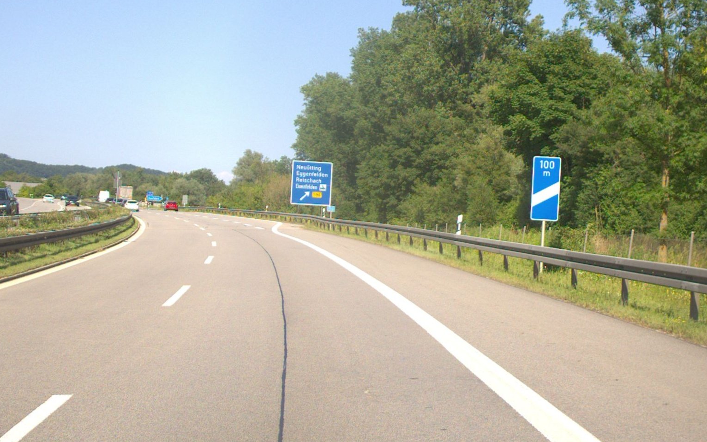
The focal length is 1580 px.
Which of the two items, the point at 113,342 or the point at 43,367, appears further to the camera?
the point at 113,342

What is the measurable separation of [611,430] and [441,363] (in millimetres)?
4418

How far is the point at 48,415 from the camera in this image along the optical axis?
37.4ft

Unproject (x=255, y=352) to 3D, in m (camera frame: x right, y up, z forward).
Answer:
(-1.00, -1.33, 16.10)

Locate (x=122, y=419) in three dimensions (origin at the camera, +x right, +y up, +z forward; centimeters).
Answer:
(-162, -139, 1113)

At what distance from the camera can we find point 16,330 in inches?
749

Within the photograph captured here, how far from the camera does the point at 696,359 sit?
50.4 ft

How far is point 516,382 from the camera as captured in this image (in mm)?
13421

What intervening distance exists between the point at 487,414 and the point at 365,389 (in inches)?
74.9

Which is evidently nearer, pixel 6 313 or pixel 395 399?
pixel 395 399

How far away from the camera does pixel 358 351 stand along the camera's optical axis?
53.4 ft

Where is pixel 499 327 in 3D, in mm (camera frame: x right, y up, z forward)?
(1784, -1292, 19319)

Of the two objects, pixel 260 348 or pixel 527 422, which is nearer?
pixel 527 422

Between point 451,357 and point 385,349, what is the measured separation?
109cm

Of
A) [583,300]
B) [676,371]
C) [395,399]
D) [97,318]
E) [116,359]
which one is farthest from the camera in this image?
[583,300]

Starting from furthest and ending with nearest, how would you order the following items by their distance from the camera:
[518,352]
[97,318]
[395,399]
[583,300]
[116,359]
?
[583,300] > [97,318] > [518,352] > [116,359] > [395,399]

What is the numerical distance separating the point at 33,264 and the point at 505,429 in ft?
84.1

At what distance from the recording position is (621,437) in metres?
10.2

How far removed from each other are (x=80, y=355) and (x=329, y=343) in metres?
2.81

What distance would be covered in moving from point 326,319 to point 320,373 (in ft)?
21.7

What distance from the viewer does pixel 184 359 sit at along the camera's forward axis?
15.3 metres

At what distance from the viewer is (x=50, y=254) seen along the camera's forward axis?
3857 cm

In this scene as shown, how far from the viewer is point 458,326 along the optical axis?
19534 mm
